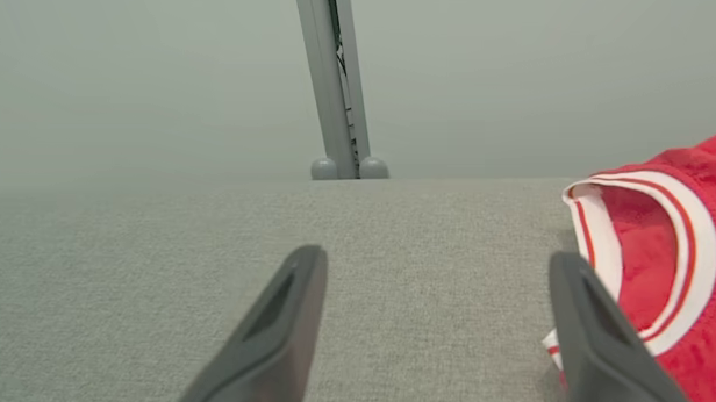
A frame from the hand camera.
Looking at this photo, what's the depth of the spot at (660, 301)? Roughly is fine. 24 cm
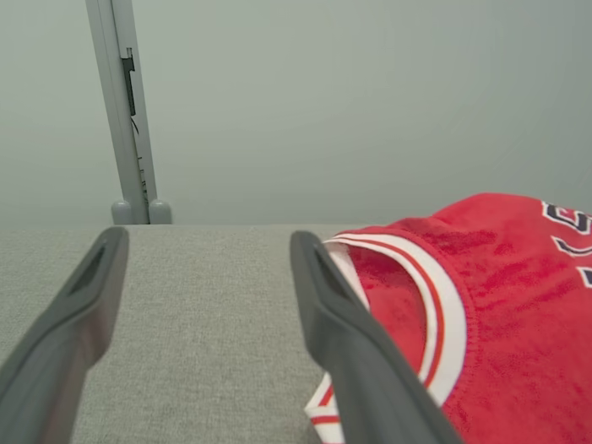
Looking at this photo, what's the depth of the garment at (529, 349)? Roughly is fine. 20 cm
